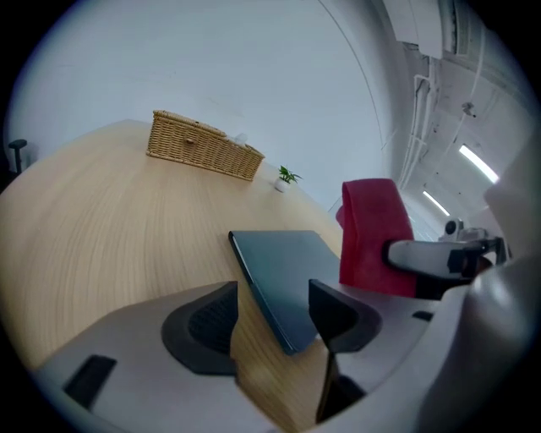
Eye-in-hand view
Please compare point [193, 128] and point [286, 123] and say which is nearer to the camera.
Point [193, 128]
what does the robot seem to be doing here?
it looks like it's handling a piece of fabric with one arm, maybe to wipe or place it on the flat dark object on the table.
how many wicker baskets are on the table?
there's one wicker basket.
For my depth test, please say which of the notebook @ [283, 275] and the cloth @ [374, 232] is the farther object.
The notebook
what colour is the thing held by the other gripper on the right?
it's a dark red or maroon colour.
